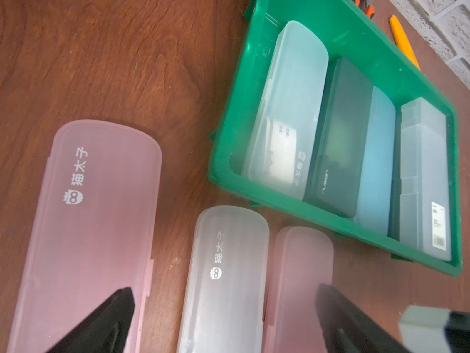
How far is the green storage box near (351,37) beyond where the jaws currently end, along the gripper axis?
approximately 24.2 cm
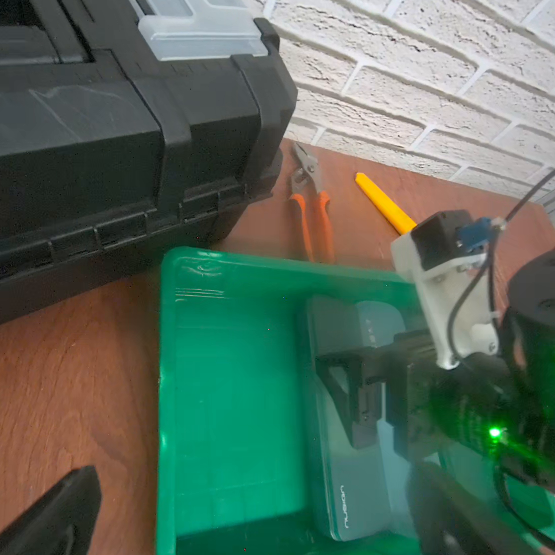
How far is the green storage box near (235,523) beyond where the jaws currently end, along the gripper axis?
approximately 9.3 cm
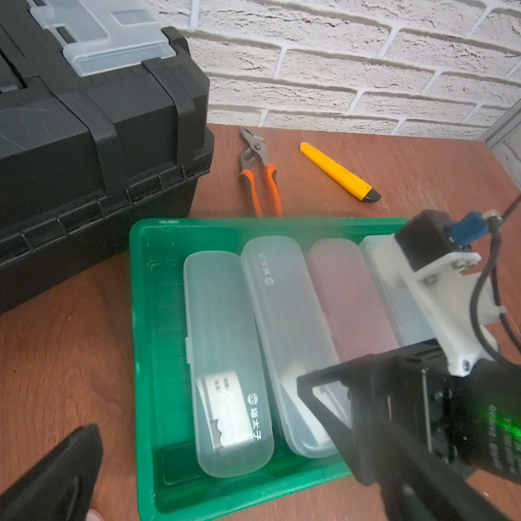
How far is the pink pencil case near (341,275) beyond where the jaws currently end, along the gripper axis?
approximately 25.8 cm
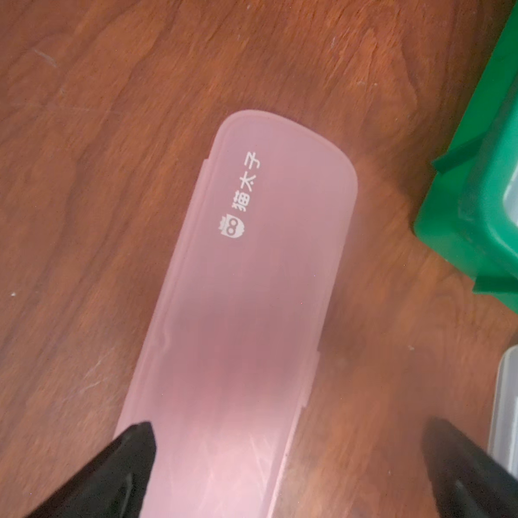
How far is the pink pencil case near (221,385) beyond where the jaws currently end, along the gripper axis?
approximately 3.1 cm
